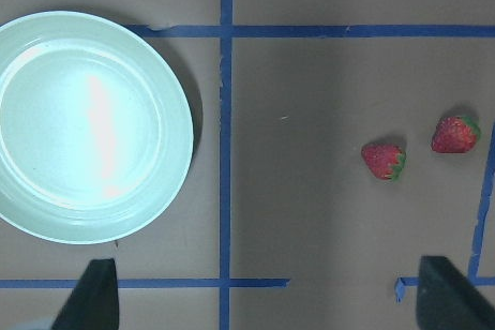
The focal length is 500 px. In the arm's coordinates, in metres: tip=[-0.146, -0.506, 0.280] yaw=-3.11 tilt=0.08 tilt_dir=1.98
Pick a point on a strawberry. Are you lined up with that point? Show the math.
Strawberry: at (385, 159)
Spot straight below the gripper: (241, 103)
Offset right in the picture: about 0.119 m
Offset up in the picture: about -0.045 m
Picture right, in the arm's axes = (cos(yaw), sin(yaw)) = (cos(-3.11), sin(-3.11)) = (-1.000, -0.032)
Picture up, in the arm's axes = (-sin(yaw), cos(yaw)) = (0.032, -1.000)
Move = offset right * picture right + offset up * picture up = 0.119 * (-1.000, -0.032) + (-0.045) * (0.032, -1.000) = (-0.120, 0.041) m
Target = tip + move = (-0.146, -0.506) + (-0.120, 0.041) = (-0.266, -0.465) m
Length of the move = sqrt((-0.120)^2 + 0.041^2) = 0.127 m
Lined up (within 0.02 m)? 0.127 >= 0.02, so no
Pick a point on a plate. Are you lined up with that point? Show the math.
Plate: at (73, 126)
Spot straight below the gripper: (241, 103)
Offset right in the picture: about -0.144 m
Offset up in the picture: about -0.016 m
Picture right, in the arm's axes = (cos(yaw), sin(yaw)) = (cos(-3.11), sin(-3.11)) = (-1.000, -0.032)
Picture up, in the arm's axes = (-sin(yaw), cos(yaw)) = (0.032, -1.000)
Move = offset right * picture right + offset up * picture up = -0.144 * (-1.000, -0.032) + (-0.016) * (0.032, -1.000) = (0.143, 0.021) m
Target = tip + move = (-0.146, -0.506) + (0.143, 0.021) = (-0.003, -0.485) m
Length of the move = sqrt(0.143^2 + 0.021^2) = 0.145 m
Lined up (within 0.02 m)? 0.145 >= 0.02, so no
